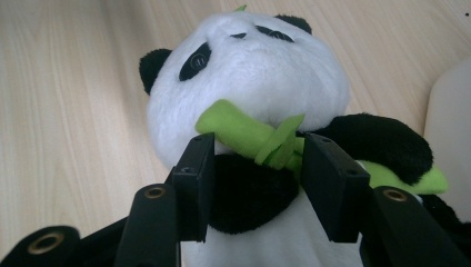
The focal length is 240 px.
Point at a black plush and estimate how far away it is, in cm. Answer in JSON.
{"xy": [256, 189], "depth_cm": 9.6}
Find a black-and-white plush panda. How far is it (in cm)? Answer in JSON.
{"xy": [252, 61], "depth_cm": 9.7}
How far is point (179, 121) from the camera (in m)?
0.114
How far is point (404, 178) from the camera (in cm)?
9.3
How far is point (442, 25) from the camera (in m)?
0.271
